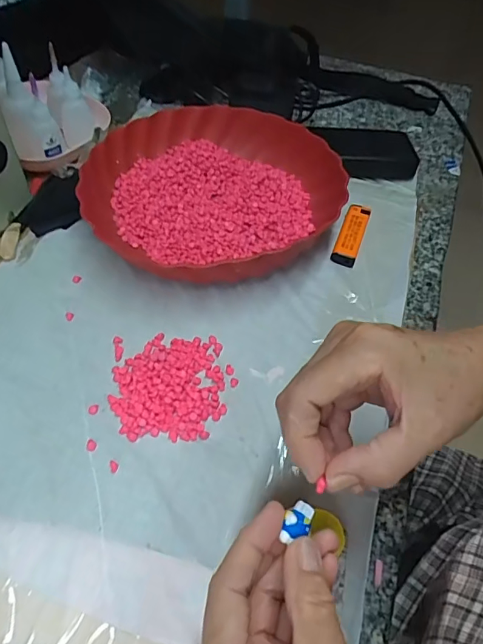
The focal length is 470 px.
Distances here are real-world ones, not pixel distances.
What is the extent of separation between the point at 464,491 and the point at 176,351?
0.932 ft

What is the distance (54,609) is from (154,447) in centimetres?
10.7

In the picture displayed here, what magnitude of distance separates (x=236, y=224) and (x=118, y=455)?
24.9 cm

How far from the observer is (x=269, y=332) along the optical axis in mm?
395

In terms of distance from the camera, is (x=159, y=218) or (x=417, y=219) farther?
(x=417, y=219)

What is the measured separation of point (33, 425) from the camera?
1.089ft

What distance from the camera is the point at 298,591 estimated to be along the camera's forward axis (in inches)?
7.81

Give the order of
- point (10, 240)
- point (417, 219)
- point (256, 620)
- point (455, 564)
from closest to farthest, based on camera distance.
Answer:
point (256, 620), point (455, 564), point (10, 240), point (417, 219)

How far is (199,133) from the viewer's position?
528 millimetres

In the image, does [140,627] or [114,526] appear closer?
[140,627]

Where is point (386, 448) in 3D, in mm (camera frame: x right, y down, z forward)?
(67, 58, 215)

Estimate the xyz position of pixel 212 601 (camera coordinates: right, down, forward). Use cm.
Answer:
(-1.2, 11.8, 19.6)

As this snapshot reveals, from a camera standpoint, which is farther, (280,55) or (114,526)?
(280,55)

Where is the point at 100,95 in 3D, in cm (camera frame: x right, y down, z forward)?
(-18.8, -30.2, 62.1)

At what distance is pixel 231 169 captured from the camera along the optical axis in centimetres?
51.0

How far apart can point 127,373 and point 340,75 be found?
21.19 inches

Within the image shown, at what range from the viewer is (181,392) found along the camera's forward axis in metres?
0.34

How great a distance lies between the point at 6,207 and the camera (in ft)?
1.47

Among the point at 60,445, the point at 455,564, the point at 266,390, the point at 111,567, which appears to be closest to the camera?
the point at 455,564

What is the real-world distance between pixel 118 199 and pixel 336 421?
1.078 feet

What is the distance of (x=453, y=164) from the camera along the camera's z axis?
23.05 inches

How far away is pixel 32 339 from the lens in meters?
0.38

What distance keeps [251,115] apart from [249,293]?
0.23 m
